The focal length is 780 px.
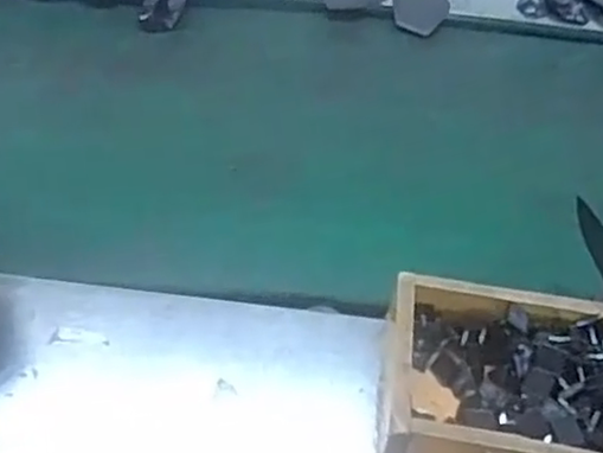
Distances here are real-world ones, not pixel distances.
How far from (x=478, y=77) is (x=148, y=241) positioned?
51.0 centimetres

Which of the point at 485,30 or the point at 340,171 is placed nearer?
the point at 340,171

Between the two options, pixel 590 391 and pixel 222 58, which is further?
pixel 222 58

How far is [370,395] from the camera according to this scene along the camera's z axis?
58.9 centimetres

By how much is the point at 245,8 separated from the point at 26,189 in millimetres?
442

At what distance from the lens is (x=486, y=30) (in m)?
1.095

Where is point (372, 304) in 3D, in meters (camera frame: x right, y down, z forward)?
(0.063, 0.069, 0.699)

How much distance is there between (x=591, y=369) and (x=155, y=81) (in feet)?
1.946

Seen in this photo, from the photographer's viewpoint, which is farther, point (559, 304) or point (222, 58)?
point (222, 58)

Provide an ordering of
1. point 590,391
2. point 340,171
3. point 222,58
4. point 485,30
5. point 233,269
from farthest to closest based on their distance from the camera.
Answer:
point 485,30, point 222,58, point 340,171, point 233,269, point 590,391

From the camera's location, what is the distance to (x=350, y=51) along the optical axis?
1.006 m

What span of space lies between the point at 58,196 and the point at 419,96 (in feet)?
1.479

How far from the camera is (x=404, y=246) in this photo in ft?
2.539

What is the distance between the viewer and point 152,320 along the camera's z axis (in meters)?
0.613

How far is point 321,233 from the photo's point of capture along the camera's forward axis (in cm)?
77.9

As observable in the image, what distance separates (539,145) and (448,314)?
38.6 cm

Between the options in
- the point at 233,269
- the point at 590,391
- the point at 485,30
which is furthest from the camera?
the point at 485,30

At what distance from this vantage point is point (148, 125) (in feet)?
2.841

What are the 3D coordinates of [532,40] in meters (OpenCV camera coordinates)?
(0.317, -0.256, 1.094)

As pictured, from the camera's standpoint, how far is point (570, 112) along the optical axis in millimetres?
988

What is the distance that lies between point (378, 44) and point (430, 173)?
0.260 m

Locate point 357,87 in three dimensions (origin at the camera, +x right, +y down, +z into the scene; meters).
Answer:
(0.067, -0.168, 0.945)

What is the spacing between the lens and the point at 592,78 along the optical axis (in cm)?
104.4
